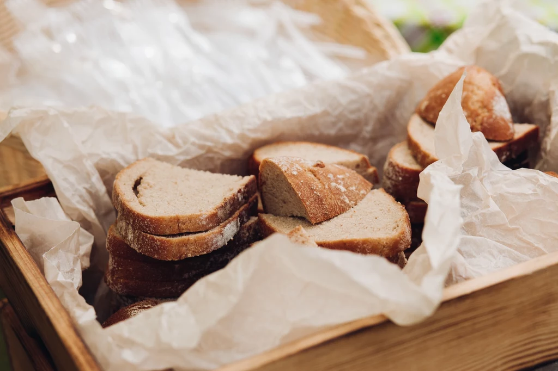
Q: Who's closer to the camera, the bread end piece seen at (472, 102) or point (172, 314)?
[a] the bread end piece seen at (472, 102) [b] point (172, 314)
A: [b] point (172, 314)
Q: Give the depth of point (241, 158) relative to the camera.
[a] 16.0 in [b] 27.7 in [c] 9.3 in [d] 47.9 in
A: [b] 27.7 in
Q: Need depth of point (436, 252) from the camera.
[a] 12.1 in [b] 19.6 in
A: [b] 19.6 in
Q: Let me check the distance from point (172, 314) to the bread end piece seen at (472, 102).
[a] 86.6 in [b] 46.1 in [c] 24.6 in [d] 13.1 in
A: [d] 13.1 in
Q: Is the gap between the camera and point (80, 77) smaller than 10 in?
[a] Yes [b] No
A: [b] No
